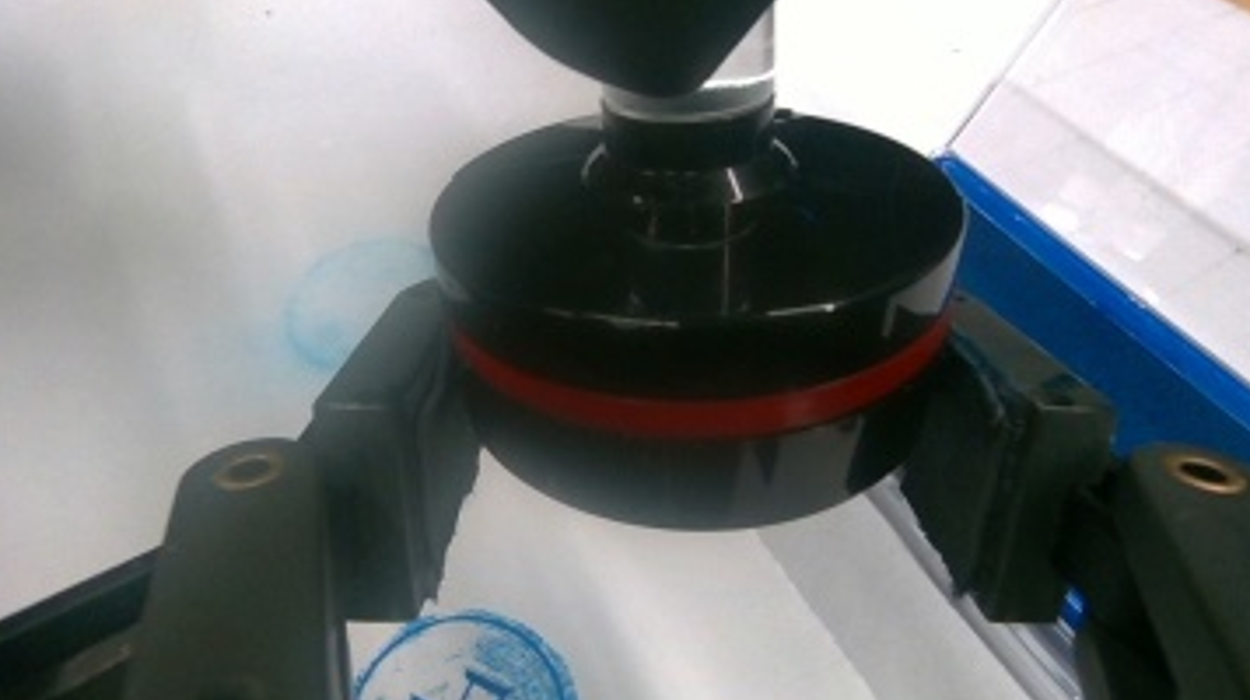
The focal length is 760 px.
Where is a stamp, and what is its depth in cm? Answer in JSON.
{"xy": [467, 670], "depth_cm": 14.2}
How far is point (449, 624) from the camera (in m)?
0.147
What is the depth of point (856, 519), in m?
0.167
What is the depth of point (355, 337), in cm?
18.9
